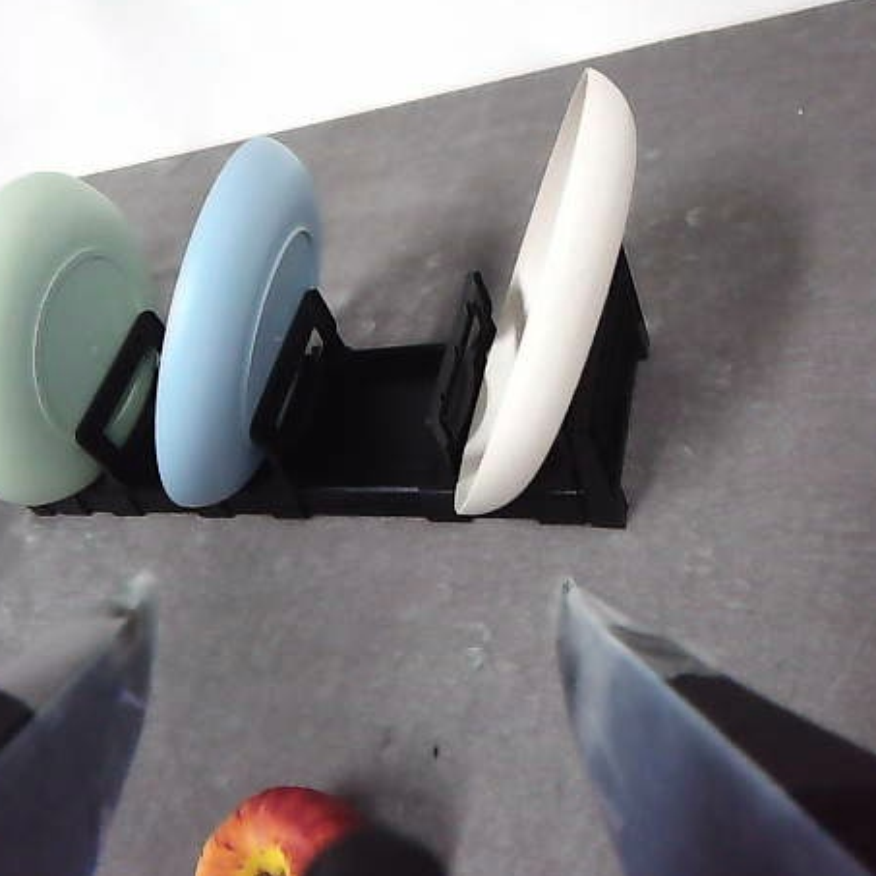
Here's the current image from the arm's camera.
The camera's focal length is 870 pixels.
the apple @ x=256, y=859 position wrt fingertips (inches; positive means right and down and forward) = -1.5, +7.6, +5.2
the plate @ x=45, y=289 left/right from fingers (inches; count right as positive) = -6.9
remaining gripper advance to the plate @ x=45, y=289 (inches) = 14.8
